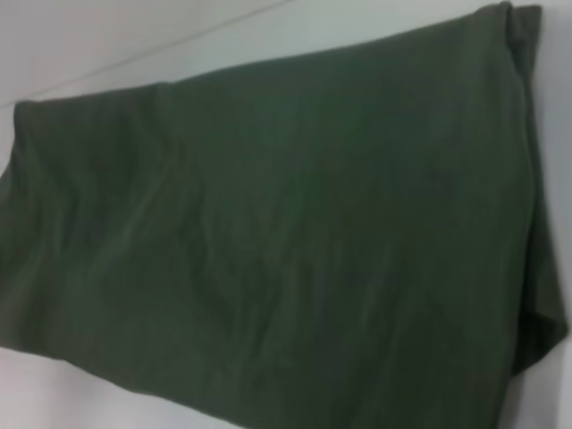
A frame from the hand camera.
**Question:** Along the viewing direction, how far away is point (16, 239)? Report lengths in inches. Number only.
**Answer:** 19.5

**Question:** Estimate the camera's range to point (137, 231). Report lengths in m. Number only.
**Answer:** 0.409

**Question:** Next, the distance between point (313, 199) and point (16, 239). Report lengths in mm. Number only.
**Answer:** 318

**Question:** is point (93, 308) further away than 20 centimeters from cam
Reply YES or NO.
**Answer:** YES

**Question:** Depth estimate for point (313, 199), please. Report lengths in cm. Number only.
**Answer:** 31.9

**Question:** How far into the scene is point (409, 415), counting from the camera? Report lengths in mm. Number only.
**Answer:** 238

